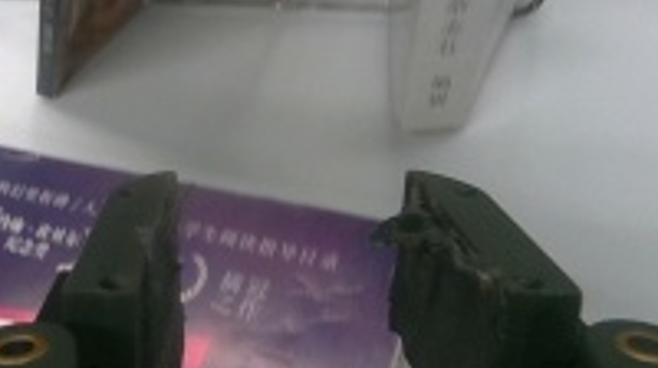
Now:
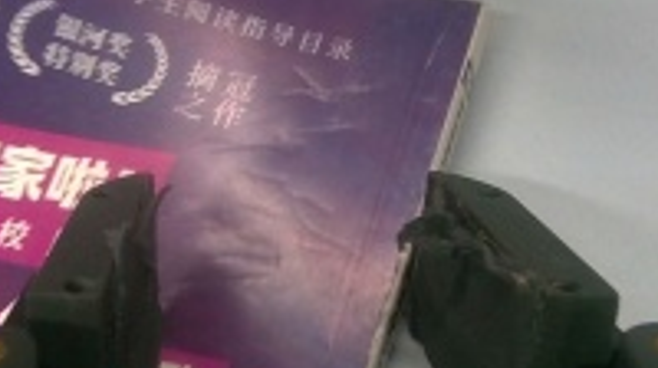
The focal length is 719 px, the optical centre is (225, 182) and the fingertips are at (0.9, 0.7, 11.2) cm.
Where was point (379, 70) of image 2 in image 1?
[358, 277]
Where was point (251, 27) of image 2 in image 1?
[265, 248]
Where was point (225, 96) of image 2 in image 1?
[247, 296]
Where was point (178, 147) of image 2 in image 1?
[213, 334]
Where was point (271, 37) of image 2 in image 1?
[280, 254]
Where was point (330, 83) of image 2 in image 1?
[322, 287]
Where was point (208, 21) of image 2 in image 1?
[236, 244]
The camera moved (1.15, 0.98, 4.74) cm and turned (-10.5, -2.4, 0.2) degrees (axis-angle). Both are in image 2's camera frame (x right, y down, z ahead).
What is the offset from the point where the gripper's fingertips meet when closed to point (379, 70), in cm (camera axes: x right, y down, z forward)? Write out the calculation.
In image 1: (358, 277)
Lens distortion: small
Corrected for the turn = (358, 277) rotated by (10.5, 2.4, -0.2) degrees = (389, 144)
Disparity in y = 144 - 70 = 74 px
Pixels from centre = 144 - 182 = -38 px
Depth = (focal length * move down - pixels from centre * move ahead) / disparity = (719 * 0.98 - (-38) * 4.74) / 74 = (704.62 - (-180.12)) / 74 = 884.74 / 74 = 12.0 cm
Right of the camera = (x - centre x) * depth / focal length = (379 - 225) * 12.0 / 719 = 2.6 cm
Down from the camera = (y - centre y) * depth / focal length = (70 - 182) * 12.0 / 719 = -1.9 cm
From the fingertips = (right, down, depth) - fingertips = (2.6, -1.9, 12.0) - (0.9, 0.7, 11.2) = (1.7, -2.6, 0.8) cm
If I closed now, would that point be between the fingertips? no
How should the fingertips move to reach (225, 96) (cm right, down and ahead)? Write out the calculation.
In image 1: (247, 296)
Lens distortion: small
Corrected for the turn = (247, 296) rotated by (10.5, 2.4, -0.2) degrees = (277, 163)
Disparity in y = 163 - 96 = 67 px
Pixels from centre = 163 - 182 = -19 px
Depth = (focal length * move down - pixels from centre * move ahead) / disparity = (719 * 0.98 - (-19) * 4.74) / 67 = (704.62 - (-90.06)) / 67 = 794.68 / 67 = 11.9 cm
Right of the camera = (x - centre x) * depth / focal length = (225 - 225) * 11.9 / 719 = 0.0 cm
Down from the camera = (y - centre y) * depth / focal length = (96 - 182) * 11.9 / 719 = -1.4 cm
From the fingertips = (right, down, depth) - fingertips = (0.0, -1.4, 11.9) - (0.9, 0.7, 11.2) = (-0.9, -2.1, 0.7) cm
If I closed now, would that point be between the fingertips? maybe
